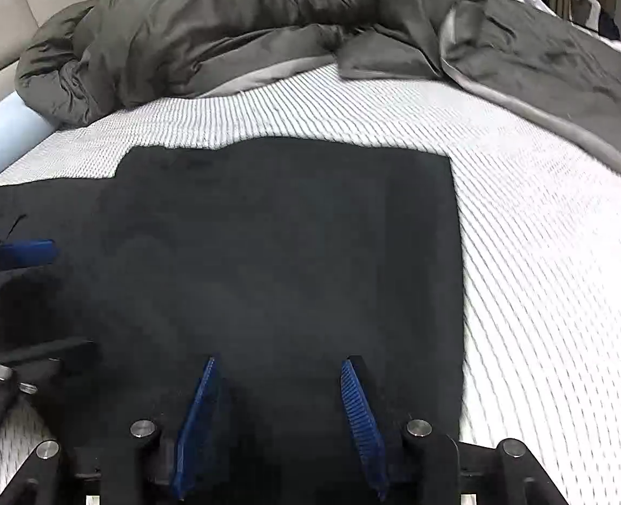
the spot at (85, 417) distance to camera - 12.4 cm
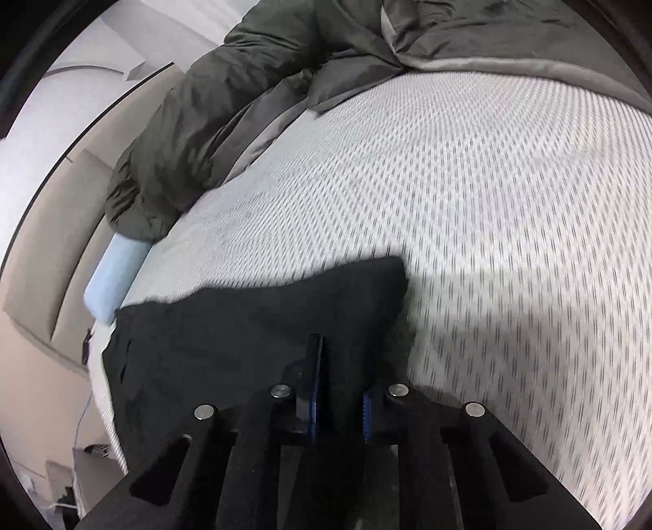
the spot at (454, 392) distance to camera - 9.2 cm
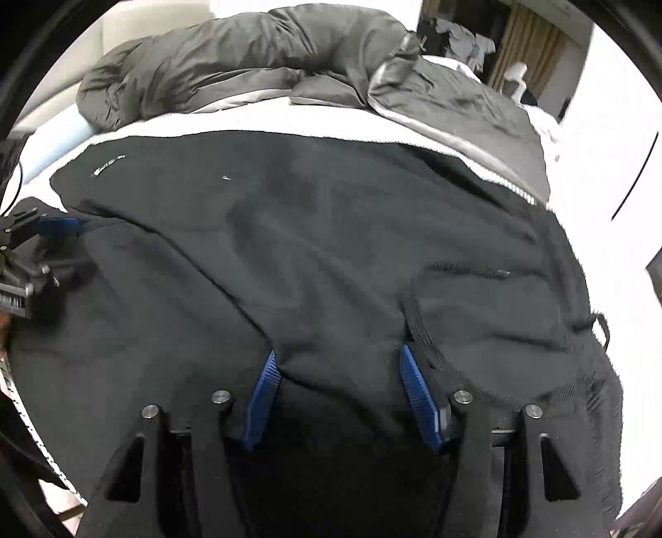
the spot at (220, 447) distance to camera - 5.3 cm
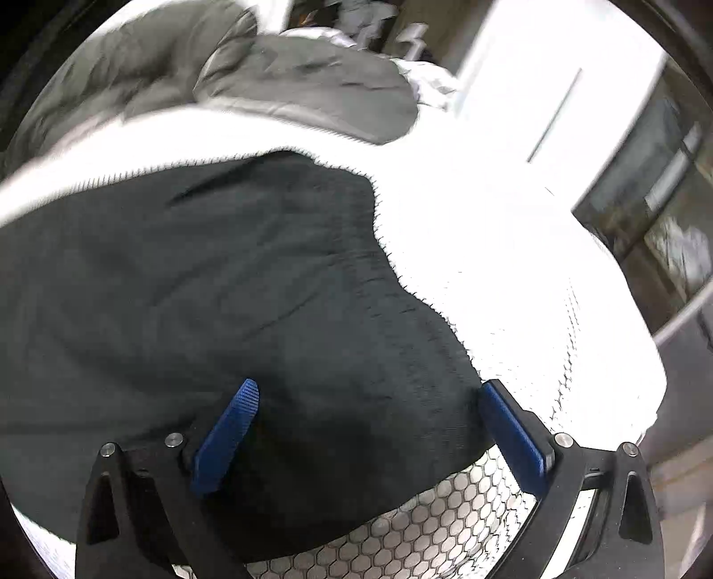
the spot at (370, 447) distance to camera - 11.0 cm
